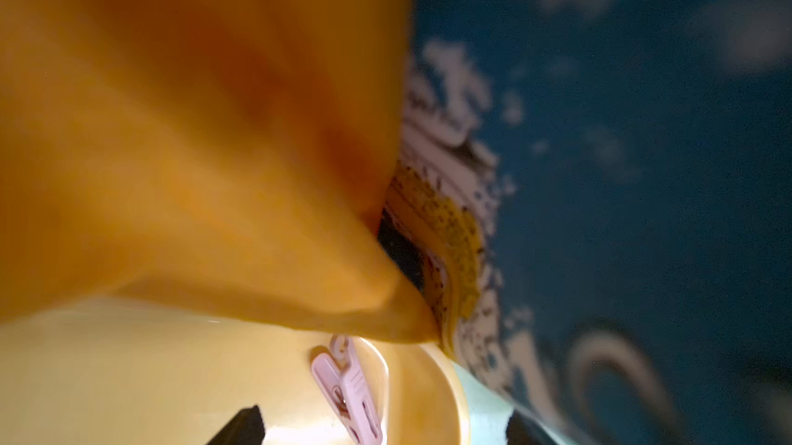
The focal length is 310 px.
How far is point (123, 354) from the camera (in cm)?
15.4
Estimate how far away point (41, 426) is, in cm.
14.3
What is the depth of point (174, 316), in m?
0.161
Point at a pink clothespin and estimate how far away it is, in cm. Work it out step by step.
Position in the image: (348, 398)
Edges: (330, 404), (370, 390)
Apparent size = √((370 − 330)² + (404 − 390)²) = 42 px
Real size ≈ 2.3 cm
Distance from the camera = focal length × real size ÷ apparent size = 310 × 2.3 ÷ 42 = 17.0 cm
